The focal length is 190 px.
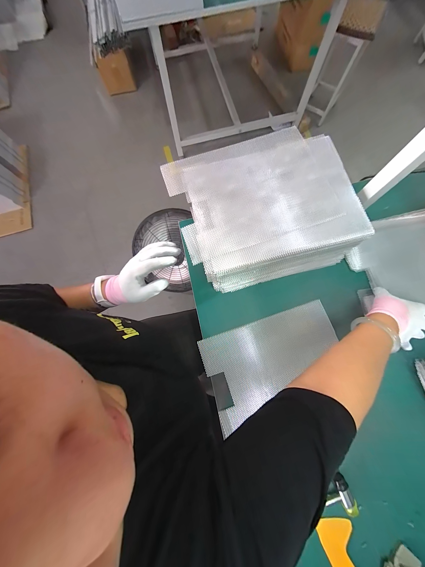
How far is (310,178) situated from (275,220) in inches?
5.10

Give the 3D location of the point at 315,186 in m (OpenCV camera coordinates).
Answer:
(0.221, -0.208, 0.417)

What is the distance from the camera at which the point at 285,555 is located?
0.175 meters

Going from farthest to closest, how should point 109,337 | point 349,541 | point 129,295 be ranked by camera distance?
point 349,541
point 129,295
point 109,337

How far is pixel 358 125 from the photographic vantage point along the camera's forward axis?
1.659 metres

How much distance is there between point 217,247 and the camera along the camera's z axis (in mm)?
392

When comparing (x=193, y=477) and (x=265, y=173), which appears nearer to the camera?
(x=193, y=477)

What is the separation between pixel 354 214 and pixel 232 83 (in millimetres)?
2090

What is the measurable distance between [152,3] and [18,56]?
1.690m

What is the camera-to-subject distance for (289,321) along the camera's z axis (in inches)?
19.37

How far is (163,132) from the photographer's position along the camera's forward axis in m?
1.692

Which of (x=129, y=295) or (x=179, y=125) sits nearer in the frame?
(x=129, y=295)

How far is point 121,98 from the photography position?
1626 millimetres

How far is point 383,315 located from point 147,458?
44.3 centimetres

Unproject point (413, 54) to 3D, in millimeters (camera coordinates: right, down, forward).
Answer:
(1665, -1891, 1608)

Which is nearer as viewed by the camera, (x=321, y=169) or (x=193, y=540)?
(x=193, y=540)

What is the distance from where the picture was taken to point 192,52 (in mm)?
1697

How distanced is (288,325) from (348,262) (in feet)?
0.765

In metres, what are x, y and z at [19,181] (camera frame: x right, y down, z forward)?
(-1.391, -0.739, 1.403)

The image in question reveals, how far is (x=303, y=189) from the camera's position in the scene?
0.418 metres

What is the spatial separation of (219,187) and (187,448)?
449mm

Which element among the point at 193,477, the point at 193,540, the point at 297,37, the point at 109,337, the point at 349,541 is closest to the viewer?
the point at 193,540

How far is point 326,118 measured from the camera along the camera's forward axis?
63.92 inches
